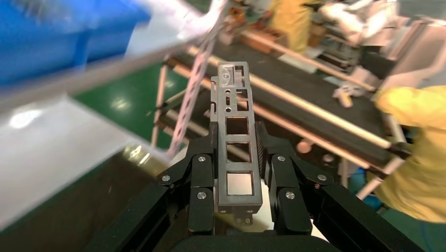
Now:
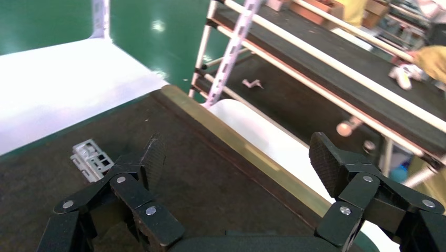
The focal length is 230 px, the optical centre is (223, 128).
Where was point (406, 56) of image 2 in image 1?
[344, 78]
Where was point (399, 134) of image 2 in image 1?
[347, 151]
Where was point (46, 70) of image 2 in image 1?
out of view
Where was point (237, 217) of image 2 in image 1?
out of view
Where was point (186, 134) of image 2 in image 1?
hidden
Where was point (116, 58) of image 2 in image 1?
[72, 115]
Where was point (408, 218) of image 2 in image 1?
on the gripper
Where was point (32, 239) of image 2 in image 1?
out of view
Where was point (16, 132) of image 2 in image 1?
out of view
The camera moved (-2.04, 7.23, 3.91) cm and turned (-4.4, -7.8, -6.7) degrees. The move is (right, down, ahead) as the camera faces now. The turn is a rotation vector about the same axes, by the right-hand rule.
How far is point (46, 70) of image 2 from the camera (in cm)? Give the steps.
In image 1: out of view, so can't triangulate
Depth by eye ≈ 55.3 cm
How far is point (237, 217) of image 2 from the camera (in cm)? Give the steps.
In image 1: out of view, so can't triangulate
Depth by eye ≈ 34.7 cm
